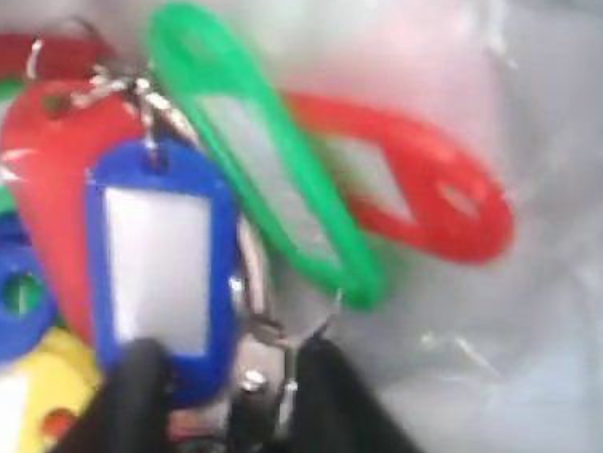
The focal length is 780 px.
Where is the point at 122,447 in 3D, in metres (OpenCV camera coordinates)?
(-0.019, 0.024, 0.085)

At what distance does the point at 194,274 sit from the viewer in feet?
0.340

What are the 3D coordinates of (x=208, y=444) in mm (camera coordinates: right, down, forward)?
(-13, 30, 109)

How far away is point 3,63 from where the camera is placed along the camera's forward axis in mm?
110

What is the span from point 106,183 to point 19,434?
0.039 m

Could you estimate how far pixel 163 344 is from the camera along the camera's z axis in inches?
4.15

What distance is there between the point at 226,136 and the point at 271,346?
0.029 m

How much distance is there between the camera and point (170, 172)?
101 mm

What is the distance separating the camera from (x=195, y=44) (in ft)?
0.335

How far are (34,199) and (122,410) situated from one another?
3.1 cm

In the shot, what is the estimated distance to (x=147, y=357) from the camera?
0.106 metres

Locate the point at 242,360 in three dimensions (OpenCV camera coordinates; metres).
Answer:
(-0.008, 0.018, 0.107)

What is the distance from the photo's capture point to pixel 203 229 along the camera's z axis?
10.2cm

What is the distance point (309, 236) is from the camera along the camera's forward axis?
10.6 cm

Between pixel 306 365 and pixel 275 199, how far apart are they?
0.023 meters

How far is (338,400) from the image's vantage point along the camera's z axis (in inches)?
3.85

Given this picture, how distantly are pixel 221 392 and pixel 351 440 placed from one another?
0.080ft
